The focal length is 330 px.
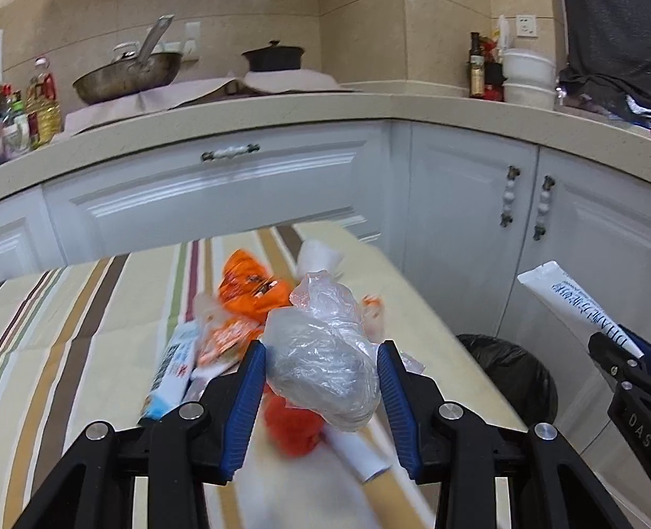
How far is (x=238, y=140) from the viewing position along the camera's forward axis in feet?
1.976

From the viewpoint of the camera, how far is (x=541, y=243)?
20.07 inches

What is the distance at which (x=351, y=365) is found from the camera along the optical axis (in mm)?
114

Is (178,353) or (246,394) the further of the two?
(178,353)

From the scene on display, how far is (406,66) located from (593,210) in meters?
0.654

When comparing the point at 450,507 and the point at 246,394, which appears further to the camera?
the point at 246,394

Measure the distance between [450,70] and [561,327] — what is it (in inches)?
32.58

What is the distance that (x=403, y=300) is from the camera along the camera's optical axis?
0.347m

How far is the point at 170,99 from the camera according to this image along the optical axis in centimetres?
56.6

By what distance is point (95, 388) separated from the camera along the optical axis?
23.2 centimetres

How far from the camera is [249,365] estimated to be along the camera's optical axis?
0.328ft

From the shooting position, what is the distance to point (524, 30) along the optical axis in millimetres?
756

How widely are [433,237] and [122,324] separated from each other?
689 mm

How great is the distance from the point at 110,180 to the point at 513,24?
51.69 inches

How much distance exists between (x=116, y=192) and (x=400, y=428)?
2.105 ft

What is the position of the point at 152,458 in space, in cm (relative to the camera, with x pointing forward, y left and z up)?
(5.5, 3.8, -4.3)

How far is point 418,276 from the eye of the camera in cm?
86.8

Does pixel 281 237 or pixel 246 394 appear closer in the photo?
pixel 246 394

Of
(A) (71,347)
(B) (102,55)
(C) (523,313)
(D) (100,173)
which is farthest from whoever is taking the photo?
(B) (102,55)

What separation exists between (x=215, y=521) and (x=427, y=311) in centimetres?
27.6

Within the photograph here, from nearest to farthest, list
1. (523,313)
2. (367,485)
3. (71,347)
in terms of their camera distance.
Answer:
(367,485), (71,347), (523,313)

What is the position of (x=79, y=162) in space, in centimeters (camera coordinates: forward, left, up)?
(44.7, 44.7, 18.8)

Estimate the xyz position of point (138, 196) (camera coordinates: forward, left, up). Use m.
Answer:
(0.553, 0.363, 0.134)
